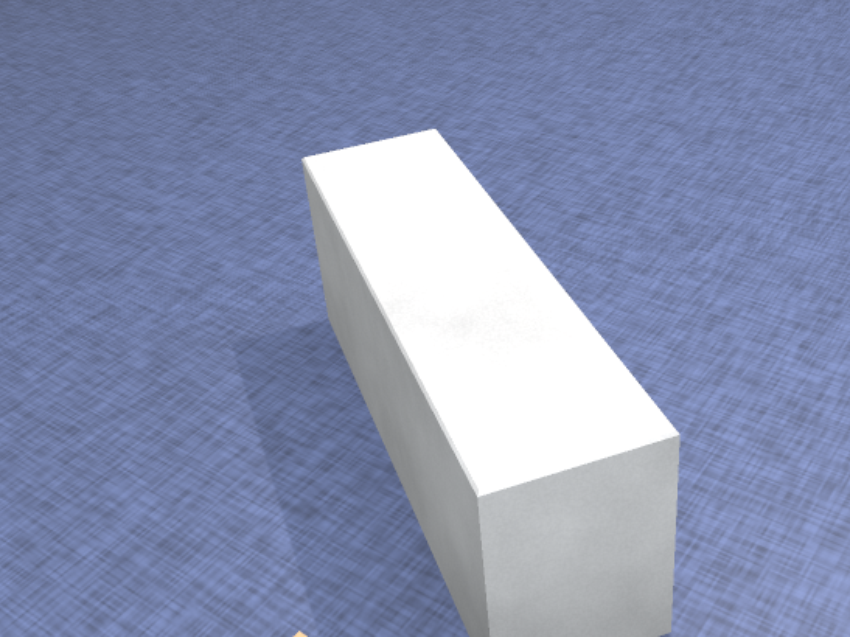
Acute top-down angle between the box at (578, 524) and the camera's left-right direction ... 72°
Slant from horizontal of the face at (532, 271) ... 0°
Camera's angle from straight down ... 55°
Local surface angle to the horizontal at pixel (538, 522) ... 90°
